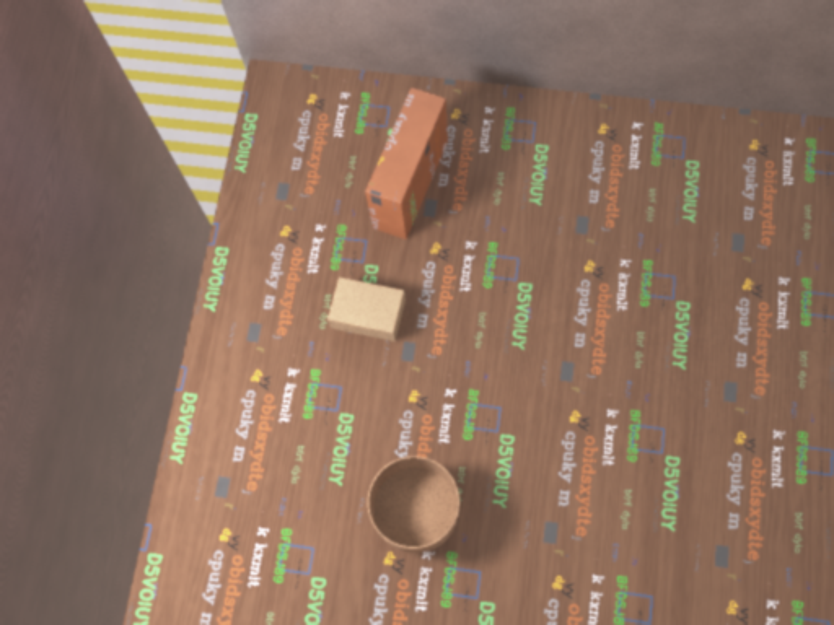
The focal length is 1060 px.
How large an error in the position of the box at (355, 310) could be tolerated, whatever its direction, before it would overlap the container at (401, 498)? About 15.1 centimetres.
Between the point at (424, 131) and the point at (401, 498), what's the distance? About 42.2 centimetres.
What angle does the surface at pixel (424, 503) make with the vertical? About 90 degrees.
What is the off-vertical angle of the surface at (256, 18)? About 0 degrees.
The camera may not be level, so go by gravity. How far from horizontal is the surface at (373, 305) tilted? About 0 degrees.
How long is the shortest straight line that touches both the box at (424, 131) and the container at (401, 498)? About 28.0 centimetres.
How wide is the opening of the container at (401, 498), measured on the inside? About 9.6 centimetres.
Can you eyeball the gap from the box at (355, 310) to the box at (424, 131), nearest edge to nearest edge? About 7.6 centimetres.
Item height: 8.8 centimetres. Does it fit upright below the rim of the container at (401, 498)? No.
